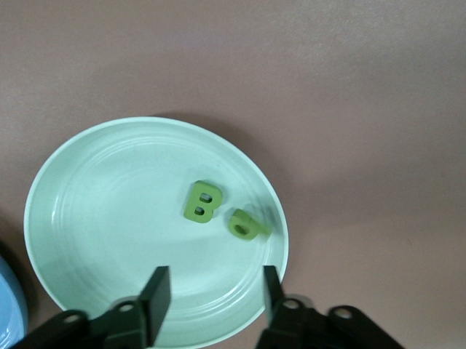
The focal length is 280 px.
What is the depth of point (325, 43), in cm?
19.5
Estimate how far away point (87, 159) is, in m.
0.209
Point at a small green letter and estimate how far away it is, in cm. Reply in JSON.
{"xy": [206, 196], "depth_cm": 21.7}
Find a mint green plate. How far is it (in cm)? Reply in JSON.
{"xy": [105, 222], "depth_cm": 22.9}
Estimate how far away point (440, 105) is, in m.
0.206
